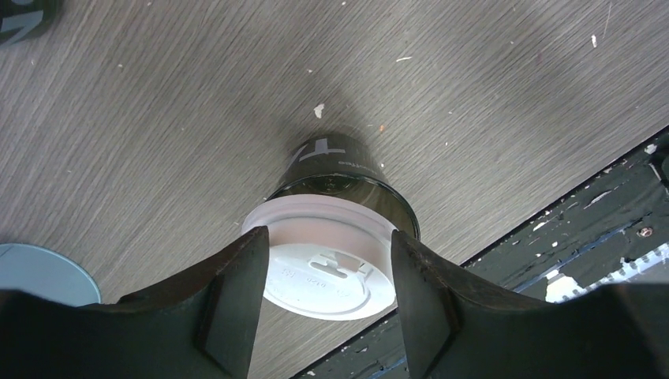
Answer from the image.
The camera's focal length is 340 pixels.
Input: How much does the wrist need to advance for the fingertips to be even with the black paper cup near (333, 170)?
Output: about 2.9 cm
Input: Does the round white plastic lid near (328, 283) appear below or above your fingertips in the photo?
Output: below
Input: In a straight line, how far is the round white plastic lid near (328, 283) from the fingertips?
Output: about 3.2 cm
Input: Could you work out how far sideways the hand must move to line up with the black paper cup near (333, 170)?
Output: right by 0.2 cm
